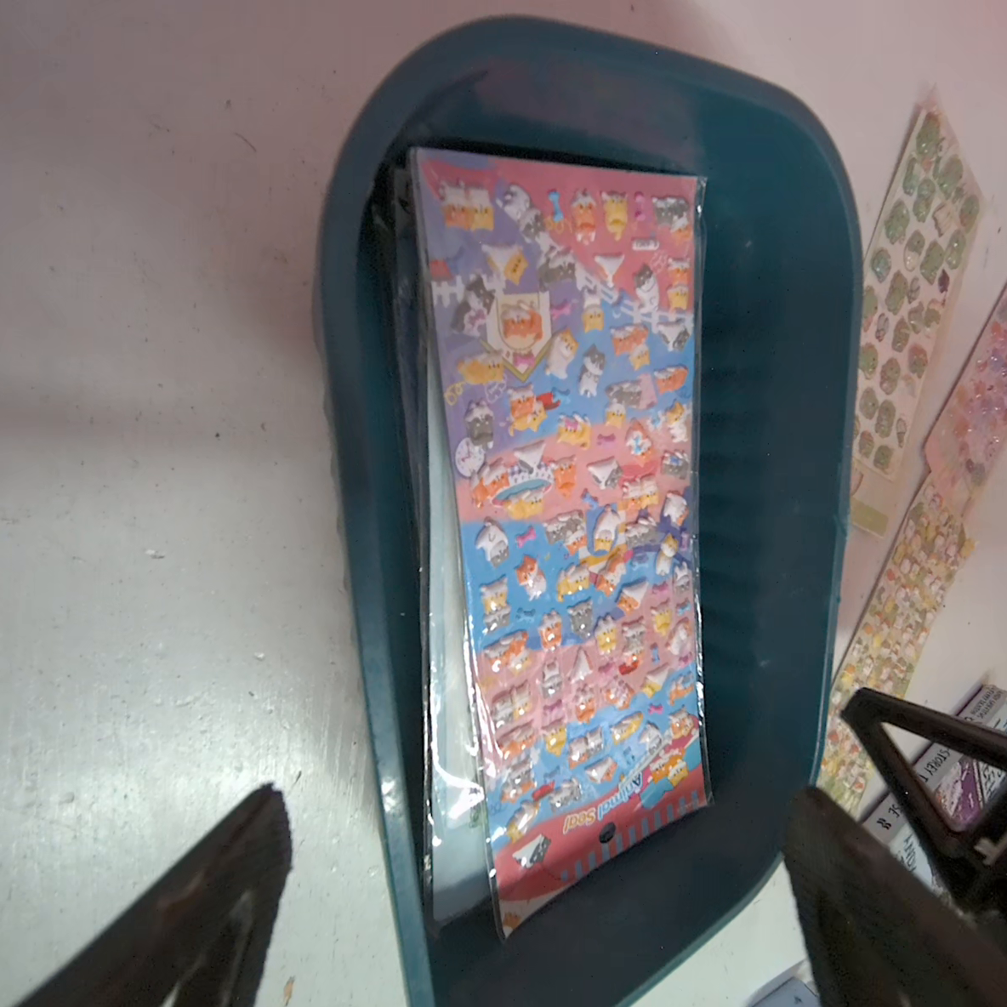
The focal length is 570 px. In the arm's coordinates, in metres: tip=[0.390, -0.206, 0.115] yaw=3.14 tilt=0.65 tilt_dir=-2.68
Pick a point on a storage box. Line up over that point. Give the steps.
Storage box: at (774, 441)
Going straight down, the gripper lands at: (352, 623)
Error right in the picture ≈ 0.147 m
Error up in the picture ≈ 0.046 m
Picture right, in the arm's axes = (cos(yaw), sin(yaw)) = (cos(3.14), sin(3.14)) = (-1.000, 0.002)
Picture up, in the arm's axes = (-sin(yaw), cos(yaw)) = (-0.002, -1.000)
Move = error right · picture right + error up · picture up = 0.147 · (-1.000, 0.002) + 0.046 · (-0.002, -1.000) = (-0.147, -0.046) m
New position = tip + move = (0.390, -0.206) + (-0.147, -0.046) = (0.243, -0.252) m
Distance to move = √((-0.147)² + (-0.046)²) = 0.154 m
Lined up already (within 0.02 m)? 0.154 ≥ 0.02, so no
